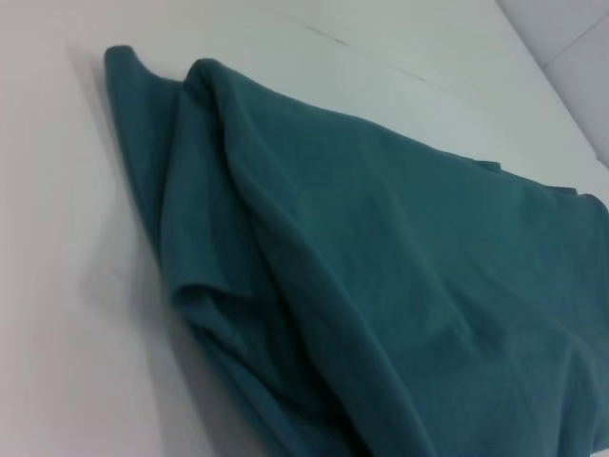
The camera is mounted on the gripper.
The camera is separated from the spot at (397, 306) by 289 millimeters.
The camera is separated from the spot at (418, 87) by 543 millimeters.
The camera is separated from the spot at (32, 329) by 185 millimeters.
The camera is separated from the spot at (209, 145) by 279 millimeters.
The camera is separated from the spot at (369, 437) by 225 millimeters.
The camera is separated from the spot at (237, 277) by 244 millimeters.
